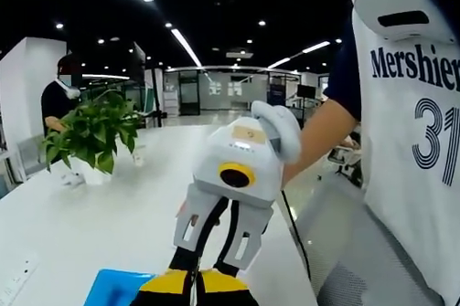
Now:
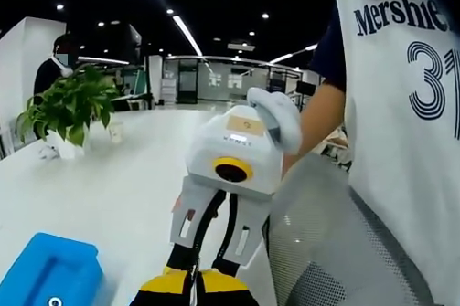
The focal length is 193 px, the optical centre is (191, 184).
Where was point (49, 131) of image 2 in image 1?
[73, 158]
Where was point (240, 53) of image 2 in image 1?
[238, 61]
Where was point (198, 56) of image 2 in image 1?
[198, 66]
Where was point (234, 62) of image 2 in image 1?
[233, 70]
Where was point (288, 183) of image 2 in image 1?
[312, 200]
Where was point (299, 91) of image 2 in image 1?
[300, 95]
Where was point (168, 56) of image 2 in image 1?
[168, 68]
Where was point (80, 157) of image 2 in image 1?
[107, 183]
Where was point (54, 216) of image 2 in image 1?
[100, 246]
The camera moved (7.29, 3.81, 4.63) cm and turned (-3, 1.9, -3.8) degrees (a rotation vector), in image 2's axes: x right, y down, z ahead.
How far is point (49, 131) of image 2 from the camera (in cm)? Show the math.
In image 1: (73, 158)
Lens distortion: too large to triangulate
Depth ≈ 55.0 cm
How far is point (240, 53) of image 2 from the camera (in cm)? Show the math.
In image 1: (238, 61)
Lens distortion: too large to triangulate
Depth ≈ 495.6 cm
